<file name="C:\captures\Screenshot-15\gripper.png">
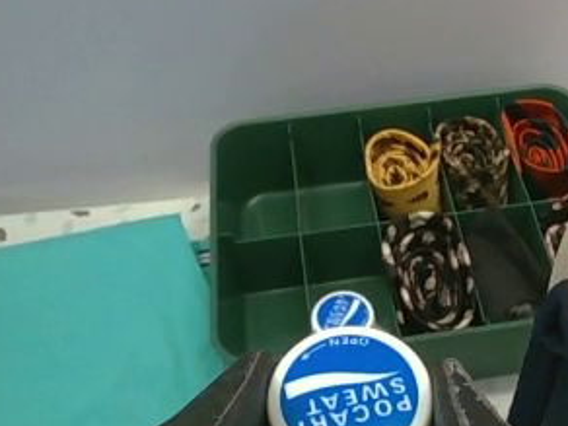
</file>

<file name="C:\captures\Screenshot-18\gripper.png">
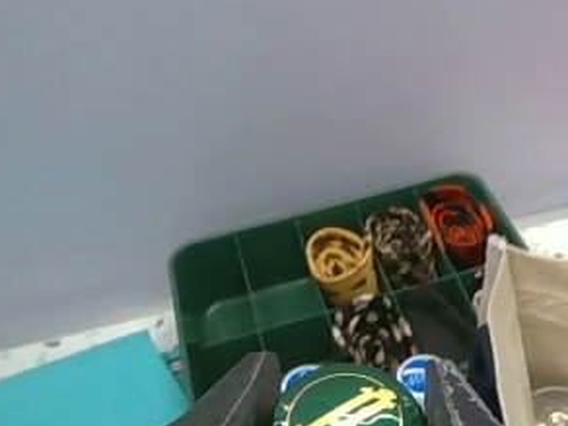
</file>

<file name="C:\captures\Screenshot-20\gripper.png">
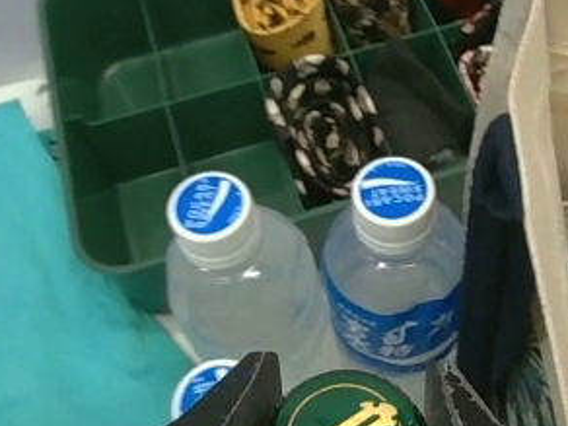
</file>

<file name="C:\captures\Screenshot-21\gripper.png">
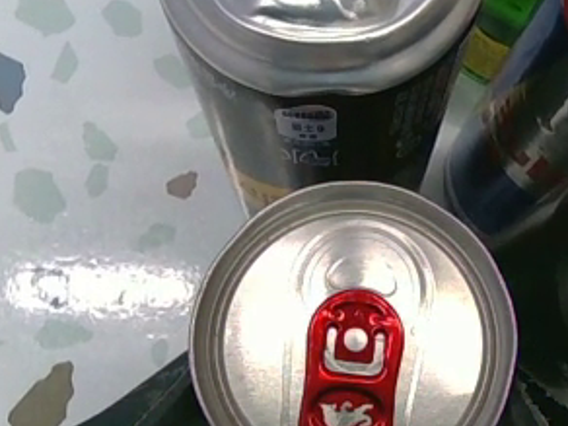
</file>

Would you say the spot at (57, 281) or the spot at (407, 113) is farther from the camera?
the spot at (57, 281)

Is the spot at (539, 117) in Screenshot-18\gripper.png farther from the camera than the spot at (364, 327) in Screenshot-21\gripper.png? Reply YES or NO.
YES

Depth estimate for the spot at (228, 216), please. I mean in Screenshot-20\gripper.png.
273 mm

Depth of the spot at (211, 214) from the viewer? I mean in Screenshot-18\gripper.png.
745 mm

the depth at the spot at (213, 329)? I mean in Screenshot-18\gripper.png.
738 mm

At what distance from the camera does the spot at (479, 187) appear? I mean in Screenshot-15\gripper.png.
592 mm

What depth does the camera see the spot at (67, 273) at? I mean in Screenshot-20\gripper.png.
485 mm

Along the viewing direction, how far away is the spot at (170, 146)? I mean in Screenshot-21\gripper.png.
267 mm

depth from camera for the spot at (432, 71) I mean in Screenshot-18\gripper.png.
677 mm

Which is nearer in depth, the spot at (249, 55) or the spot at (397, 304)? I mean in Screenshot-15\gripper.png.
the spot at (397, 304)

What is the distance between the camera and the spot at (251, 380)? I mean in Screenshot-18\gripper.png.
126 mm

